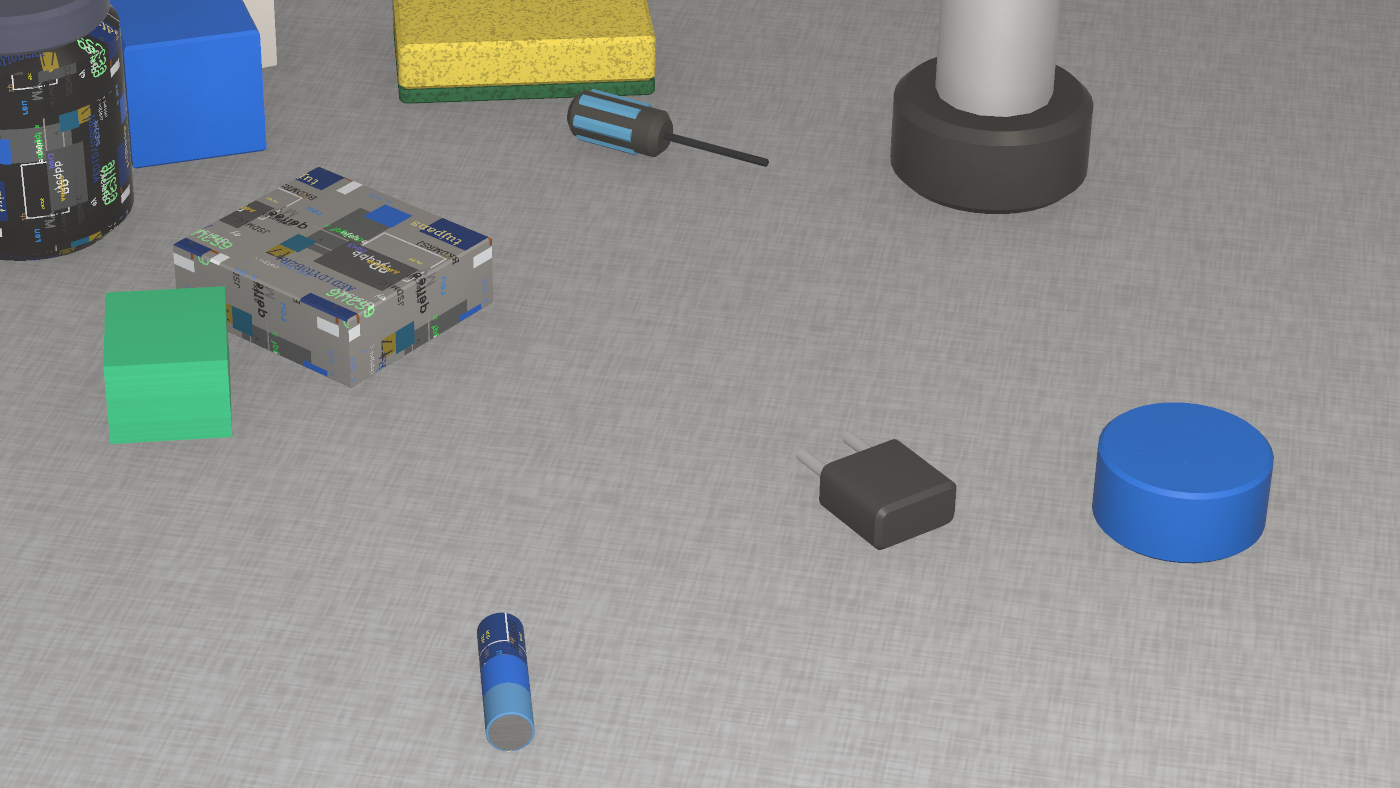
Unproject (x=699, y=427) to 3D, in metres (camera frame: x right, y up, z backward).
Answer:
(0.000, -0.011, -1.119)

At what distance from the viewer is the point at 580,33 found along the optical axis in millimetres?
1313

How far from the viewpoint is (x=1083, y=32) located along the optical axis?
54.36 inches

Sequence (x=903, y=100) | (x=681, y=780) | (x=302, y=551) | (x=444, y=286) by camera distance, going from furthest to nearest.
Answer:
1. (x=903, y=100)
2. (x=444, y=286)
3. (x=302, y=551)
4. (x=681, y=780)

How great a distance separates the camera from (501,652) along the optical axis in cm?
98.7

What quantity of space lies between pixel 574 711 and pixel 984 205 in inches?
13.22

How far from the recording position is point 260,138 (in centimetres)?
127.5

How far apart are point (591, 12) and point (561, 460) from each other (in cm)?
28.8

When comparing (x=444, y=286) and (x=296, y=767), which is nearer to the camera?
(x=296, y=767)

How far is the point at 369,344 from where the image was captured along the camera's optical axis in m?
1.135

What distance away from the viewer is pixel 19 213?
1188 mm

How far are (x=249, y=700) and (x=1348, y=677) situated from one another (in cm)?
33.1

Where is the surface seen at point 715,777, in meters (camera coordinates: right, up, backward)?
(0.004, -0.111, -0.962)

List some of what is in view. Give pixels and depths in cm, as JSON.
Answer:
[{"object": "sponge", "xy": [521, 49], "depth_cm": 130.7}, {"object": "block", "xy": [167, 365], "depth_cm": 109.1}]

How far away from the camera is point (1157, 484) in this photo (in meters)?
1.047

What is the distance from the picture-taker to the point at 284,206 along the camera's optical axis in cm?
118.7

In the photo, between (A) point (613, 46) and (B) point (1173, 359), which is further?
(A) point (613, 46)

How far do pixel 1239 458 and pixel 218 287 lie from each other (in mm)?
348
